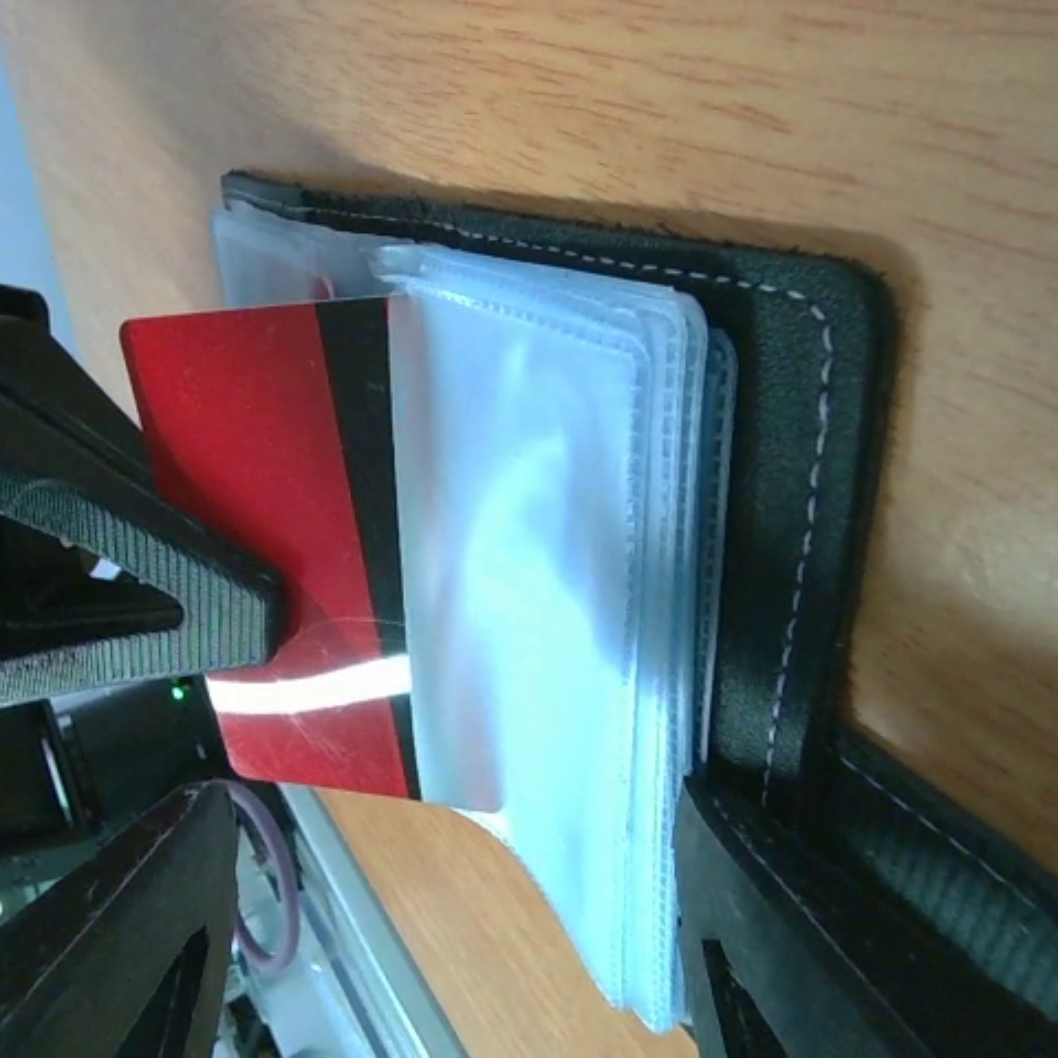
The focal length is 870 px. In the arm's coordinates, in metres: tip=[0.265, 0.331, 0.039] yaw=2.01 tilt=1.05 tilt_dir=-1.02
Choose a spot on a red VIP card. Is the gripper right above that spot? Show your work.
Red VIP card: pixel (263, 402)
Where the gripper would land: (593, 765)
Offset right in the picture ≈ -0.062 m
Offset up in the picture ≈ 0.027 m
Picture right, in the arm's axes = (cos(yaw), sin(yaw)) = (cos(2.01), sin(2.01)) = (-0.425, 0.905)
Picture up, in the arm's axes = (-sin(yaw), cos(yaw)) = (-0.905, -0.425)
Move = offset right × picture right + offset up × picture up = -0.062 × (-0.425, 0.905) + 0.027 × (-0.905, -0.425) = (0.002, -0.068) m
Target = tip + move = (0.265, 0.331) + (0.002, -0.068) = (0.267, 0.263) m
Distance to move = √(0.002² + (-0.068)²) = 0.068 m
Lined up (within 0.02 m)? 0.068 ≥ 0.02, so no
